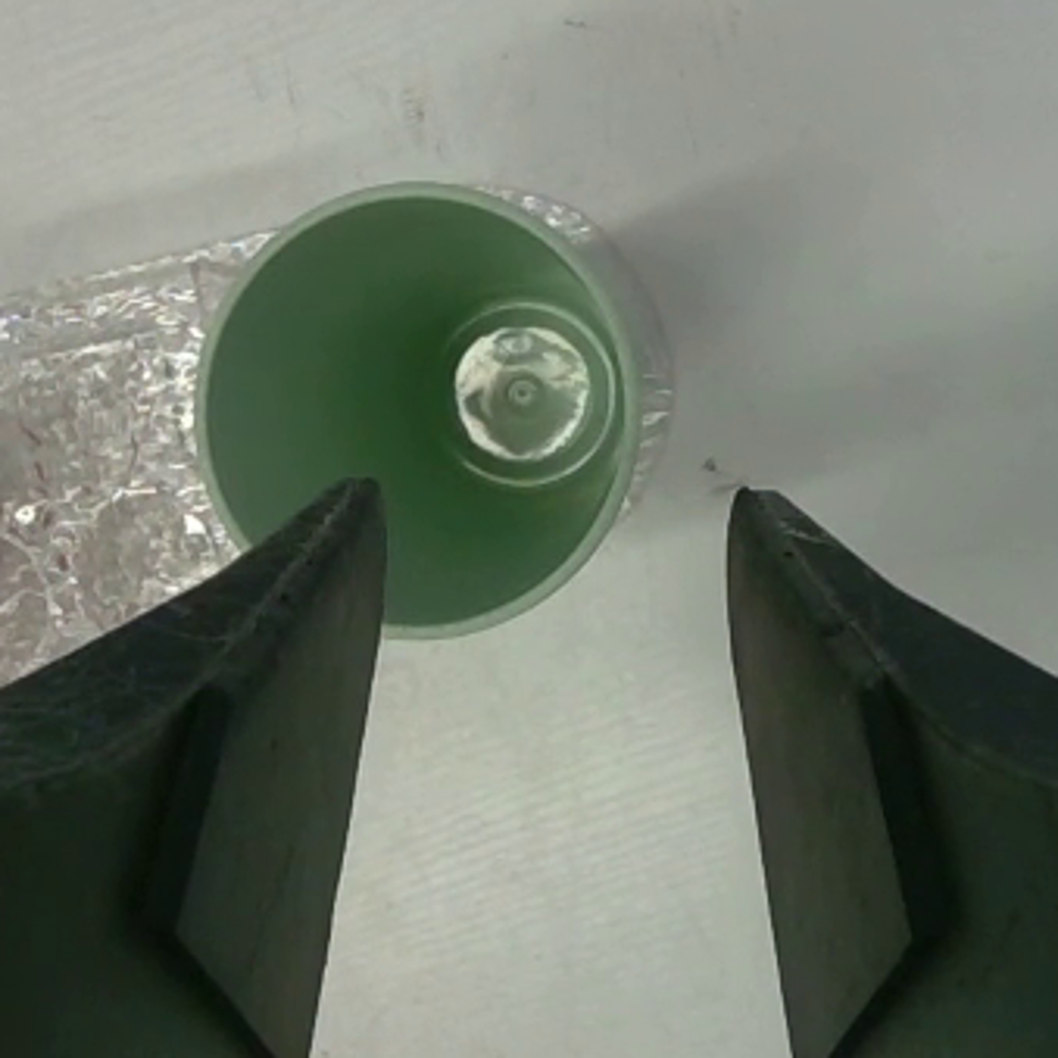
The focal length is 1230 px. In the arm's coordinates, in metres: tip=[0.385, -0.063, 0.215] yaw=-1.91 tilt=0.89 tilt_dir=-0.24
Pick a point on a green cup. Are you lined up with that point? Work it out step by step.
Green cup: at (450, 347)
Spot straight below the gripper: (610, 466)
Gap right in the image ~ -0.056 m
Gap up in the image ~ 0.025 m
Image right, in the arm's axes = (cos(yaw), sin(yaw)) = (cos(-1.91), sin(-1.91)) = (-0.333, -0.943)
Image up, in the arm's axes = (-sin(yaw), cos(yaw)) = (0.943, -0.333)
Move = gap right * image right + gap up * image up = -0.056 * (-0.333, -0.943) + 0.025 * (0.943, -0.333) = (0.042, 0.044) m
Target = tip + move = (0.385, -0.063) + (0.042, 0.044) = (0.427, -0.019) m
Distance to move = sqrt(0.042**2 + 0.044**2) = 0.061 m
Lined up (within 0.02 m)? 0.061 >= 0.02, so no
